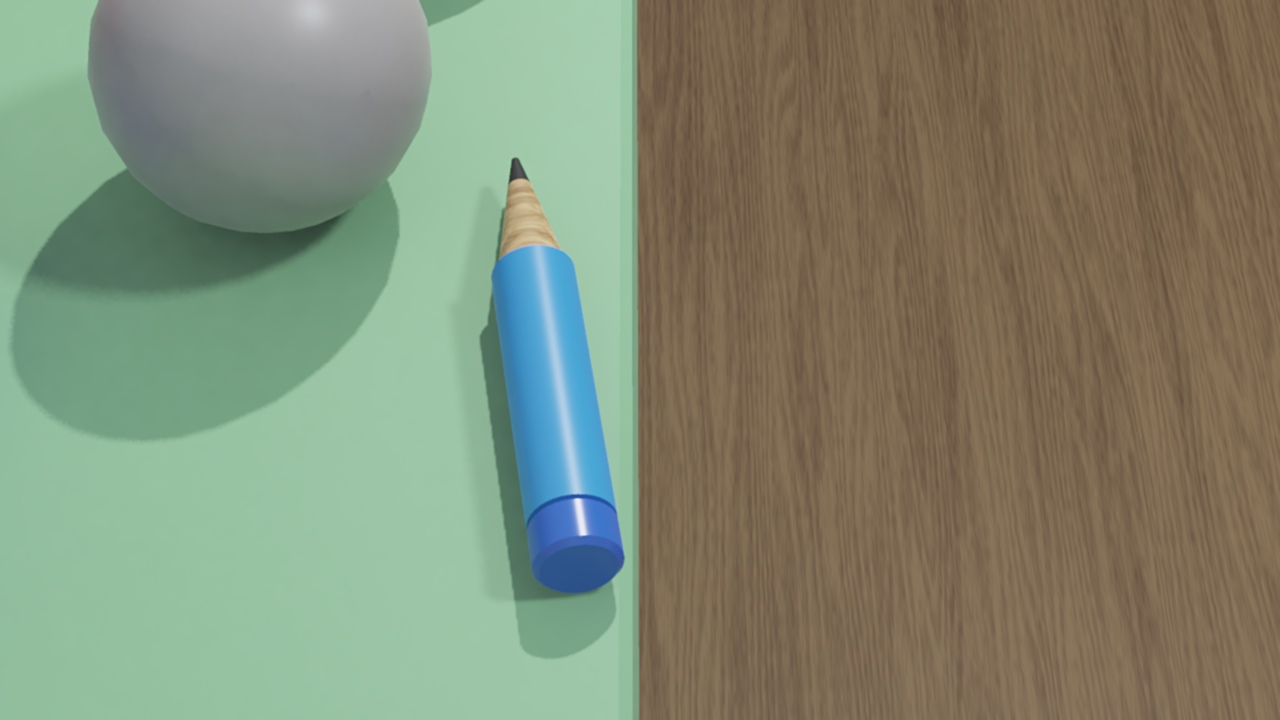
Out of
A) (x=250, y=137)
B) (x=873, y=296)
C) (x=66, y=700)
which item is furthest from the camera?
(x=873, y=296)

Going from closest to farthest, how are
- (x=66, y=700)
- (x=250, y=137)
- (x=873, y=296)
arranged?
(x=66, y=700) → (x=250, y=137) → (x=873, y=296)

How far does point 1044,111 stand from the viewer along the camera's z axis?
1.332 m

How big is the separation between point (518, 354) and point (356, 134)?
1.74 inches

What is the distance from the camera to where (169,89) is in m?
0.386

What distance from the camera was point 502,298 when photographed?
0.398m

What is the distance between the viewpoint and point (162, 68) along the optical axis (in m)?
0.386

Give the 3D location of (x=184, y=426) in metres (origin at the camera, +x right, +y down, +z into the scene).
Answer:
(-0.073, 0.011, 0.398)

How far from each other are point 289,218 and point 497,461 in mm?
54

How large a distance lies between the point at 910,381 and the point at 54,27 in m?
0.790

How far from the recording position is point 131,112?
0.392 m

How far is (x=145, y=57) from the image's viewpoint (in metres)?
0.387

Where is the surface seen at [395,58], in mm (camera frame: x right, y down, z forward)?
(-39, -48, 396)

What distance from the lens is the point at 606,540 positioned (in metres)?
0.364

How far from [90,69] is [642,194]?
0.905m

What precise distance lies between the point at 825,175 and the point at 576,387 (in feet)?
3.068

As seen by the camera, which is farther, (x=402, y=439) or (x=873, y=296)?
(x=873, y=296)

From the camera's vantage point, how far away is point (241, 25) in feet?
1.258

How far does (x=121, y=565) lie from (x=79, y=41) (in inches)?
4.87

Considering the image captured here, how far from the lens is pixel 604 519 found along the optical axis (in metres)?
0.367

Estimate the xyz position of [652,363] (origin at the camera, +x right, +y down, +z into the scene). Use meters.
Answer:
(0.006, 0.002, 1.225)

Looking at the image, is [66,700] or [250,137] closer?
[66,700]
